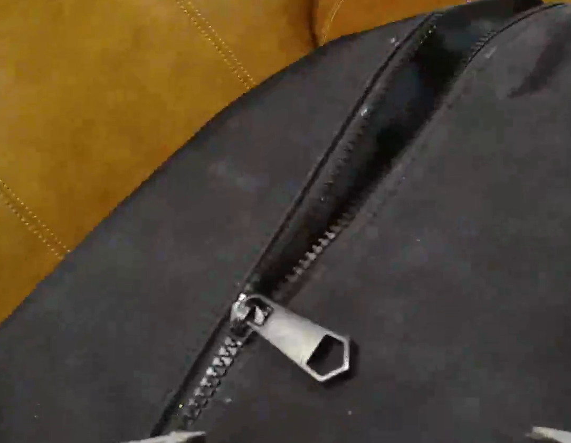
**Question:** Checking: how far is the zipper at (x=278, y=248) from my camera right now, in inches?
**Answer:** About 5.9 in from the camera.

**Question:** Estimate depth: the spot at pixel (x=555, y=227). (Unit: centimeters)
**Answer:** It's roughly 12.6 cm from the lens.

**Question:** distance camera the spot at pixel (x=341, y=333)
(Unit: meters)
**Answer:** It's about 0.127 m away.

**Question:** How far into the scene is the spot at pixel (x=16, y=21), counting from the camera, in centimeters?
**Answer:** That's 56.7 cm.

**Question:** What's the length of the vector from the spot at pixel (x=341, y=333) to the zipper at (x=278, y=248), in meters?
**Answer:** It's about 0.035 m.

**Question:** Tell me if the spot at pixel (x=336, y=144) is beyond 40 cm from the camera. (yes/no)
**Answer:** no

